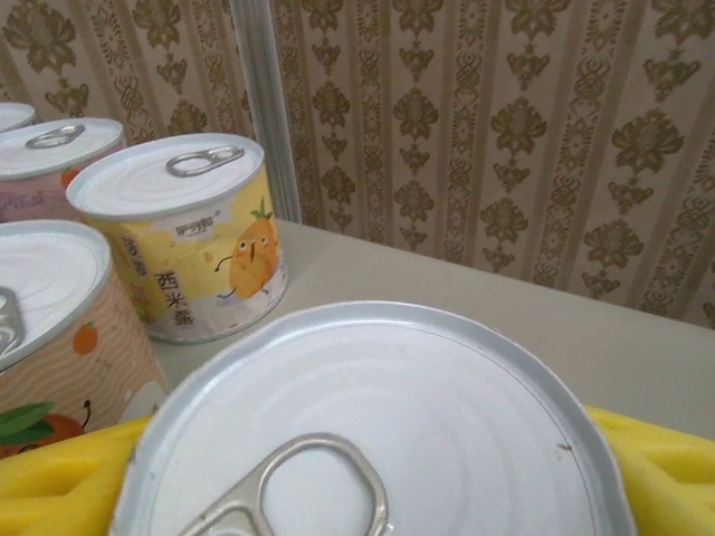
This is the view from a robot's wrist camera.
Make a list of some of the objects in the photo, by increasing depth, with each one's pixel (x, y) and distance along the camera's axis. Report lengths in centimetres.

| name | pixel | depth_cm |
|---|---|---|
| orange tin can | [77, 359] | 10.6 |
| yellow tin can | [188, 221] | 15.0 |
| pink tin can | [39, 162] | 19.0 |

